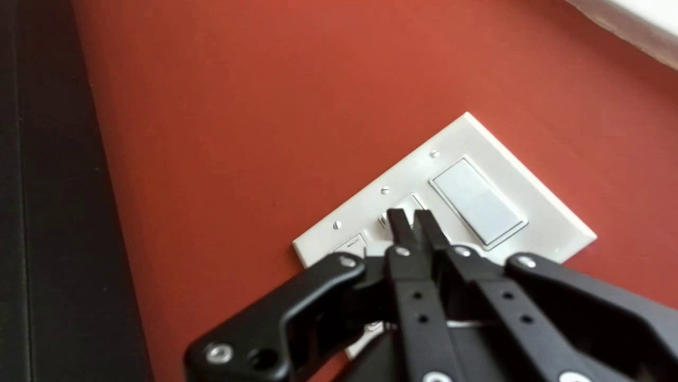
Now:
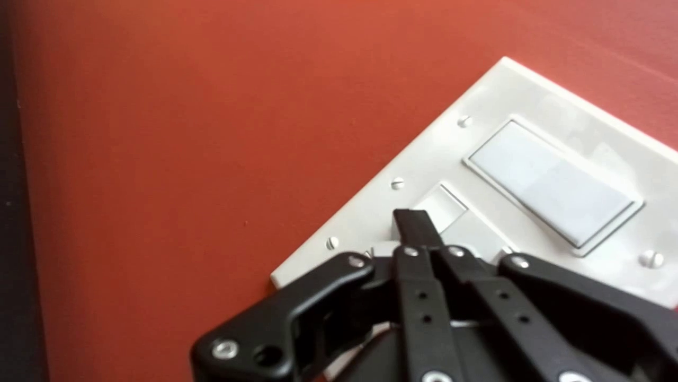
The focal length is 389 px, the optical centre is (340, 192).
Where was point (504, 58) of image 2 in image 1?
[466, 113]
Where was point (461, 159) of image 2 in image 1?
[427, 179]
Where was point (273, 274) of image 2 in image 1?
[294, 241]
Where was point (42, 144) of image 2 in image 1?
[109, 119]
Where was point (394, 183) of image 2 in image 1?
[382, 190]
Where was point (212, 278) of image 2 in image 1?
[250, 239]
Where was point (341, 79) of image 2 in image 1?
[354, 107]
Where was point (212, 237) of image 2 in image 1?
[251, 211]
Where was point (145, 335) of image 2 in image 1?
[199, 274]
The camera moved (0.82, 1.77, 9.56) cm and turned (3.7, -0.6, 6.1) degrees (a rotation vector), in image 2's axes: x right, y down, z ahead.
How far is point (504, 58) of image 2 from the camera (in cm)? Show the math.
Match in image 1: (466, 113)
Lens distortion: small
With the camera's turn undone = (466, 113) rotated by (-3.7, 0.6, -6.1) degrees = (461, 126)
Parallax in y = 126 − 58 = 68 px
Pixels from centre = 126 − 192 = -66 px
Depth = (focal length × move down − pixels from centre × move ahead) / parallax = (389 × 1.77 − (-66) × 9.56) / 68 = (688.53 − (-630.96)) / 68 = 1319.49 / 68 = 19.4 cm
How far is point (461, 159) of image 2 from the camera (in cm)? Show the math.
Match in image 1: (427, 179)
Lens distortion: small
With the camera's turn undone = (427, 179) rotated by (-3.7, 0.6, -6.1) degrees = (431, 195)
Parallax in y = 195 − 159 = 36 px
Pixels from centre = 195 − 192 = 3 px
Depth = (focal length × move down − pixels from centre × move ahead) / parallax = (389 × 1.77 − 3 × 9.56) / 36 = (688.53 − 28.68) / 36 = 659.85 / 36 = 18.3 cm
